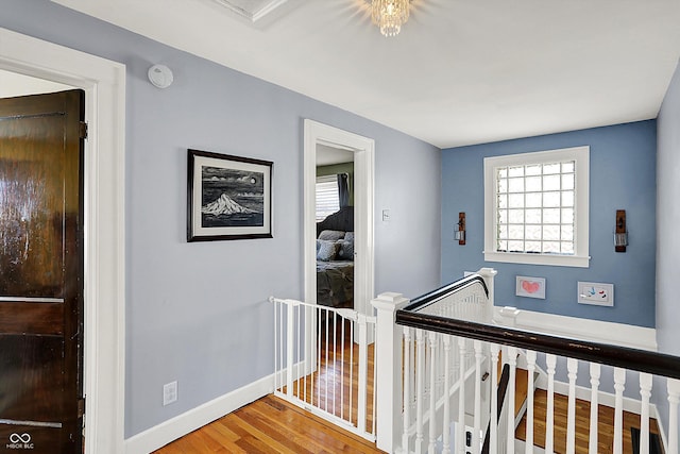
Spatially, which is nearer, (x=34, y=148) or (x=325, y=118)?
(x=34, y=148)

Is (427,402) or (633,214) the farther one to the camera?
(633,214)

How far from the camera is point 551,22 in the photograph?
1974 millimetres

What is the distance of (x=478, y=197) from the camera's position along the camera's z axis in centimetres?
498

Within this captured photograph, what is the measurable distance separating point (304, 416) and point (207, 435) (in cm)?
62

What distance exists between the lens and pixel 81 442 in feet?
6.55

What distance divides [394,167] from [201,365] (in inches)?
114

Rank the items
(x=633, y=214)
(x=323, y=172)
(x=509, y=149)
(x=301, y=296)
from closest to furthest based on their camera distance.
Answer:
(x=301, y=296) → (x=633, y=214) → (x=509, y=149) → (x=323, y=172)

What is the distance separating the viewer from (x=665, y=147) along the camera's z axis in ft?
10.0

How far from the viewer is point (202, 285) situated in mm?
2404

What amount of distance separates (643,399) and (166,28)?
8.96ft

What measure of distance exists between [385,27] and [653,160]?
11.8 ft

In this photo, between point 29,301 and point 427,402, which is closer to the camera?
point 29,301

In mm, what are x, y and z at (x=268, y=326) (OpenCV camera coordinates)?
(-546, 760, 2830)

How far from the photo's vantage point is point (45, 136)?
6.59 feet

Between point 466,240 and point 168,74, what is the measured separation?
4.15 m

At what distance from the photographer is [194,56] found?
7.72 ft

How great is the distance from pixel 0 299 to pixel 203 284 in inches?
40.6

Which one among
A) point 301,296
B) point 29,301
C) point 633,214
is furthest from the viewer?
point 633,214

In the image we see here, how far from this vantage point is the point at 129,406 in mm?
2074

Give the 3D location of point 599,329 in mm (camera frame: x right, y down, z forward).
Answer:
(2854, 1121, 4086)

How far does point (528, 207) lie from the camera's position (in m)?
4.65

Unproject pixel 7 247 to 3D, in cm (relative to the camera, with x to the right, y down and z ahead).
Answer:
(-180, 11, 202)
